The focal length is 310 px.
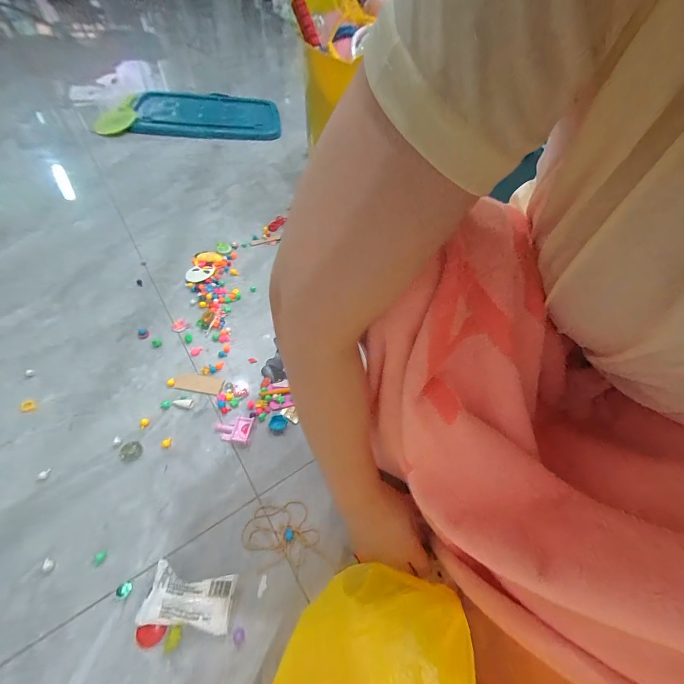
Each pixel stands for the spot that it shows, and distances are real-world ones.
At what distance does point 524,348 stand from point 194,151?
1.250 m

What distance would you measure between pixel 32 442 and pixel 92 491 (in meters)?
0.130

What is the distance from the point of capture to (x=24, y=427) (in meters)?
0.466

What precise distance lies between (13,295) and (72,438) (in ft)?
1.152

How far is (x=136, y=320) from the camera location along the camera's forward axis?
60.4 cm

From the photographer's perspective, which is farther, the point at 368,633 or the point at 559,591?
the point at 368,633

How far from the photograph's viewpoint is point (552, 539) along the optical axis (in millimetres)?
193

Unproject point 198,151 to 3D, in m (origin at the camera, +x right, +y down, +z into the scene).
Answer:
(-0.502, -0.668, 1.083)

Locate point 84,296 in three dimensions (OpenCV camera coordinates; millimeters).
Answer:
(-525, -93, 632)

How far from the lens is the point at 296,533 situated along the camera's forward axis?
419mm

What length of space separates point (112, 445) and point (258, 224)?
60.9cm

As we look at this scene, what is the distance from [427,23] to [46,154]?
1438 mm

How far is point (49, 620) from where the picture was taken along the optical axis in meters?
0.347

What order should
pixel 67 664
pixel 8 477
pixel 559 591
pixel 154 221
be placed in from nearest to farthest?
pixel 559 591 < pixel 67 664 < pixel 8 477 < pixel 154 221

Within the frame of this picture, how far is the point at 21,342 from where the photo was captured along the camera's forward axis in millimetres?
542

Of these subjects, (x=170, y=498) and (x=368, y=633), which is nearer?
(x=368, y=633)

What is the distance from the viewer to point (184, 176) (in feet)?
3.161

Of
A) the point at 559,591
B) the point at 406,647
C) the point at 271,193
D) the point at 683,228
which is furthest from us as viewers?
the point at 271,193

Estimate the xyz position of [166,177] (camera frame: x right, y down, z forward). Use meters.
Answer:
(-0.544, -0.511, 0.960)

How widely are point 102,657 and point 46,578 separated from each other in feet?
0.376

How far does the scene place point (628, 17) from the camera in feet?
0.345

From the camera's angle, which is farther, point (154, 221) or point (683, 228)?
point (154, 221)

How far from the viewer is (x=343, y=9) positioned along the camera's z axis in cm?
68.6
